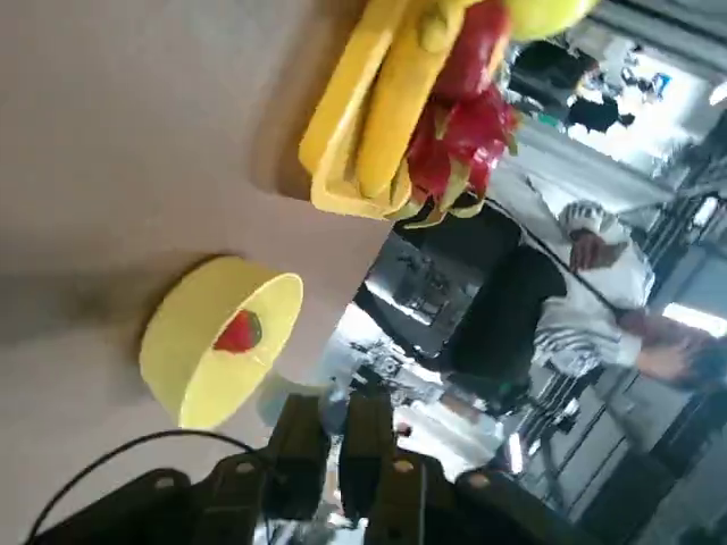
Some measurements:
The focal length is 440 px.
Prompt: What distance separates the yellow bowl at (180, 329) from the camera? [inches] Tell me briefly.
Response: Depth: 9 inches.

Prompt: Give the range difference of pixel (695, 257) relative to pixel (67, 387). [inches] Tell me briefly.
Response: By about 218 inches.

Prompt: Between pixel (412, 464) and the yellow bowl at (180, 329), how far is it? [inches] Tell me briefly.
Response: Just about 7 inches.

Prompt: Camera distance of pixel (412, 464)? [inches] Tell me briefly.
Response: 4 inches from the camera.

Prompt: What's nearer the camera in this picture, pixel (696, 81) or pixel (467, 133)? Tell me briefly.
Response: Looks like pixel (467, 133).

